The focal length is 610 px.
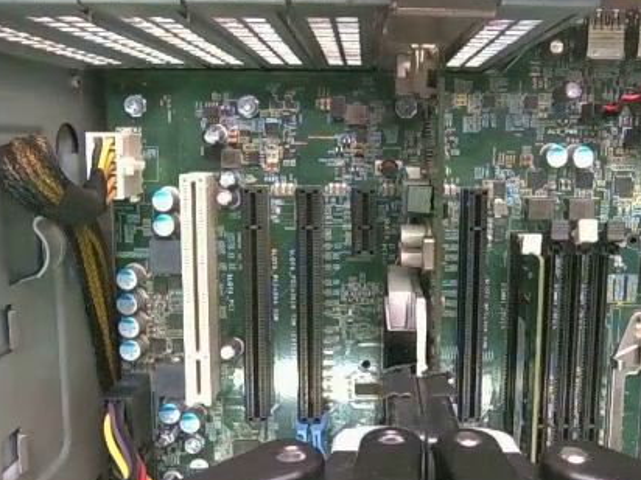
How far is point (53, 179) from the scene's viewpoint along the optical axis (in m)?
0.170

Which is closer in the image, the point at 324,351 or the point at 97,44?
the point at 97,44

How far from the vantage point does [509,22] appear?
132 millimetres

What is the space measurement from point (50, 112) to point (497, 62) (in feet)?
0.489

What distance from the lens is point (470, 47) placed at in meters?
0.166

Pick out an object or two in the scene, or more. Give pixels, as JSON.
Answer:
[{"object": "gpu", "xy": [406, 299]}]

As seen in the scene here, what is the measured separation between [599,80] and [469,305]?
9.8cm

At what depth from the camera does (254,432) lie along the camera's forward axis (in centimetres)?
24.8

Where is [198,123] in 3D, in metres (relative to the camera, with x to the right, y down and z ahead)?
(-0.045, -0.043, 0.231)

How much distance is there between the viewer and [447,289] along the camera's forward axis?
23.0 centimetres

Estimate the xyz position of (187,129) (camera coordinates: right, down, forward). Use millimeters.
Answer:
(-49, -41, 231)

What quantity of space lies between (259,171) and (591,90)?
12.8 centimetres

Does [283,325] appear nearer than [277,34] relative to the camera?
No

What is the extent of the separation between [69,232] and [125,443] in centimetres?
7.4

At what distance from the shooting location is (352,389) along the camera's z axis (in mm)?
242

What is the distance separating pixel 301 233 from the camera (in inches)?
9.16

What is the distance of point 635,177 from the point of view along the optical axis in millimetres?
221

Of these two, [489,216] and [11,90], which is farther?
[489,216]
